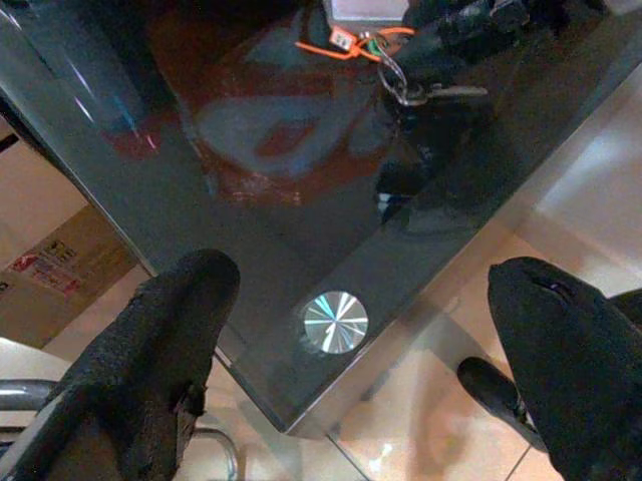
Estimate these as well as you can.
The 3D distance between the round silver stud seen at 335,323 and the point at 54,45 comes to 27.8 centimetres.
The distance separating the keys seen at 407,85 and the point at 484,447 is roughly 65.7 centimetres.
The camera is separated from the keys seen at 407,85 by 24.7 centimetres.
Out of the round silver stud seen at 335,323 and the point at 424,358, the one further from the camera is the point at 424,358.
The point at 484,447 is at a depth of 68.5 centimetres.
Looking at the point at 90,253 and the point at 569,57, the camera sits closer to the point at 569,57.
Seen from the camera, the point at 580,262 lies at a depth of 79.2 centimetres.
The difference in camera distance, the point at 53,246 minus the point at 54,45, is 40.4 centimetres.
